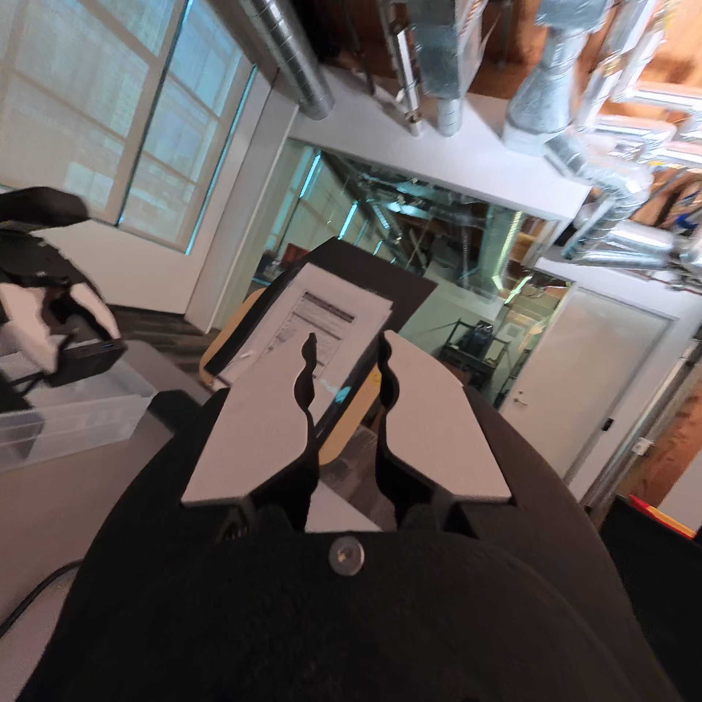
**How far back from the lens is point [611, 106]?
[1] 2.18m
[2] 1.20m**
[1] 2.18m

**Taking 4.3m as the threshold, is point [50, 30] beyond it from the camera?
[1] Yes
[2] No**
[2] No

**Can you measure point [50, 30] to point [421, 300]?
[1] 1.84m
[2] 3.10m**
[2] 3.10m

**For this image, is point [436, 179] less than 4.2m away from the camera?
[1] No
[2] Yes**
[2] Yes

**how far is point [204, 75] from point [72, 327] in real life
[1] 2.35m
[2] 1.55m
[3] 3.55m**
[3] 3.55m

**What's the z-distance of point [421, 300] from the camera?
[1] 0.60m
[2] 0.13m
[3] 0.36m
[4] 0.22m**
[1] 0.60m

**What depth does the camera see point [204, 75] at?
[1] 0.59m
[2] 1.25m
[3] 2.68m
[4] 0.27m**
[3] 2.68m

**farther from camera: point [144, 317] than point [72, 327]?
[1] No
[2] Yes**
[2] Yes

